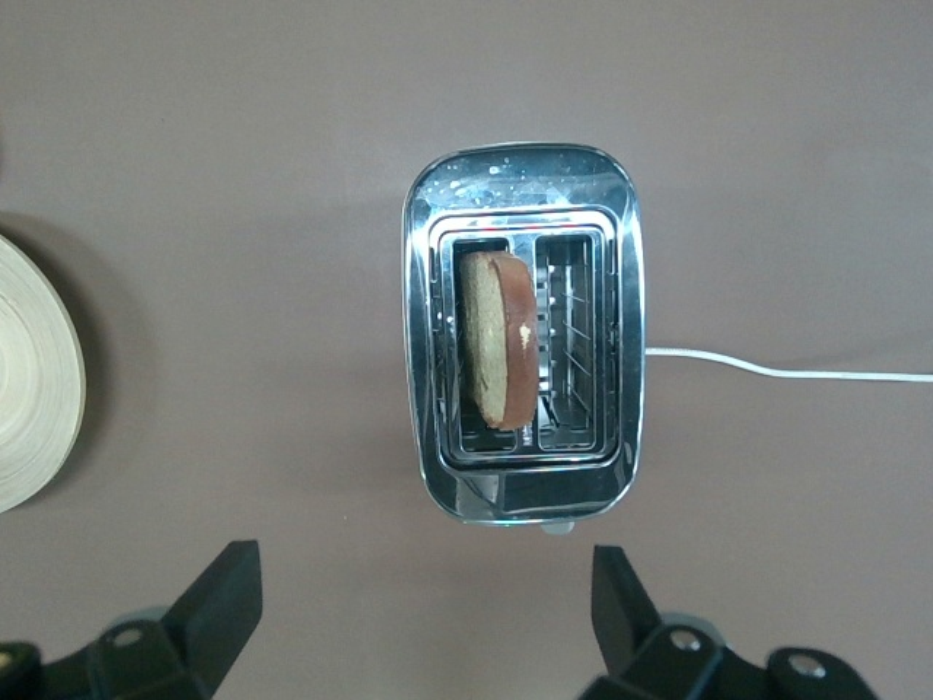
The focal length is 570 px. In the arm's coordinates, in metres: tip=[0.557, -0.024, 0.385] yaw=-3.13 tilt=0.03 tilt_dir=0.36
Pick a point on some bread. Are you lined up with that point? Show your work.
Bread: at (497, 355)
Going straight down, the gripper lands at: (459, 402)
Offset right in the image: about 0.023 m
Offset up in the image: about 0.038 m
Image right, in the arm's axes = (cos(yaw), sin(yaw)) = (cos(-3.13), sin(-3.13)) = (-1.000, -0.012)
Image up, in the arm's axes = (-sin(yaw), cos(yaw)) = (0.012, -1.000)
Move = offset right * image right + offset up * image up = 0.023 * (-1.000, -0.012) + 0.038 * (0.012, -1.000) = (-0.023, -0.038) m
Goal = tip + move = (0.557, -0.024) + (-0.023, -0.038) = (0.534, -0.062) m
Length of the move = sqrt((-0.023)^2 + (-0.038)^2) = 0.044 m
Lined up (within 0.02 m)? 0.044 >= 0.02, so no
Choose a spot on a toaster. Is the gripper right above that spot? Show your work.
Toaster: at (524, 490)
Going straight down, the gripper lands at: (459, 402)
Offset right in the image: about 0.041 m
Offset up in the image: about -0.058 m
Image right, in the arm's axes = (cos(yaw), sin(yaw)) = (cos(-3.13), sin(-3.13)) = (-1.000, -0.012)
Image up, in the arm's axes = (-sin(yaw), cos(yaw)) = (0.012, -1.000)
Move = offset right * image right + offset up * image up = 0.041 * (-1.000, -0.012) + (-0.058) * (0.012, -1.000) = (-0.042, 0.058) m
Goal = tip + move = (0.557, -0.024) + (-0.042, 0.058) = (0.515, 0.034) m
Length of the move = sqrt((-0.042)^2 + 0.058^2) = 0.072 m
Lined up (within 0.02 m)? 0.072 >= 0.02, so no
